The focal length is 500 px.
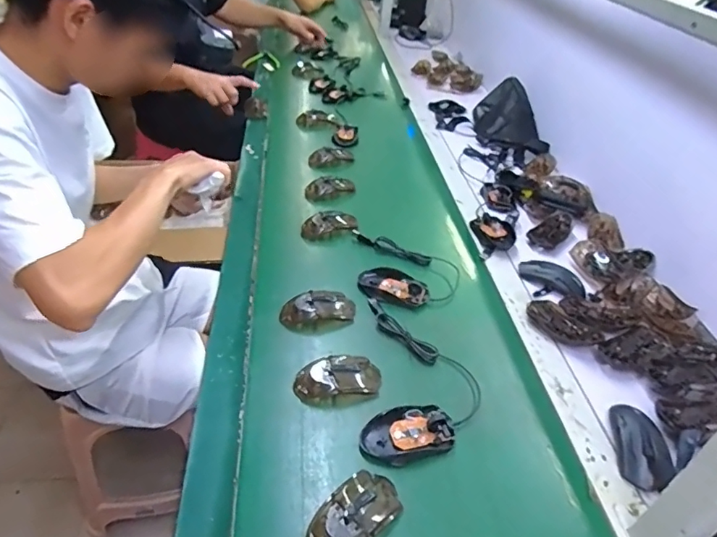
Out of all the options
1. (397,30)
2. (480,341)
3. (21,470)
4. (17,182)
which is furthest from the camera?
(397,30)

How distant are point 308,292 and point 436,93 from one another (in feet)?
3.569

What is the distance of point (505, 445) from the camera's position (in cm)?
59.5

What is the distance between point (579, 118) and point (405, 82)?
599mm

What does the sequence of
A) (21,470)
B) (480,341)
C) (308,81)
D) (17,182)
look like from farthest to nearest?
1. (308,81)
2. (21,470)
3. (480,341)
4. (17,182)

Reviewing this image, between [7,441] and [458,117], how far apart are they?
1.567 meters

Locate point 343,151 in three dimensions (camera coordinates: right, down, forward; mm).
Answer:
(-35, -276, 1173)

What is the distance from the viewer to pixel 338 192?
1.035 metres

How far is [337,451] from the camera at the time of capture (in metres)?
0.575

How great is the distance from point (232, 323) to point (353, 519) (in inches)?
13.17

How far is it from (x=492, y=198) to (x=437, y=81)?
30.27 inches

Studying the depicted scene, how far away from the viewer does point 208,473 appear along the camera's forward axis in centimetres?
54.8

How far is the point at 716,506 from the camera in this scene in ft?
1.404

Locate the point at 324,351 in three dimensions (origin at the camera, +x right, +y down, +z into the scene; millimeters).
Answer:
(-47, 115, 688)

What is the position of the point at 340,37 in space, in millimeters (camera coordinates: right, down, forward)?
(-84, -1047, 2261)

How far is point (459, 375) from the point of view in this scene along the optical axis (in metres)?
0.678

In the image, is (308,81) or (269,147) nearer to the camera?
(269,147)

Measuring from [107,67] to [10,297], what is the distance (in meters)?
0.379

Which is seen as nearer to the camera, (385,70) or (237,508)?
(237,508)

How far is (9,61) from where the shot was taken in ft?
2.213

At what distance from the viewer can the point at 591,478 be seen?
0.580 metres

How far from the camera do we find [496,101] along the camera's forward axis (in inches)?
54.52

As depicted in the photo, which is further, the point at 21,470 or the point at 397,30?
the point at 397,30
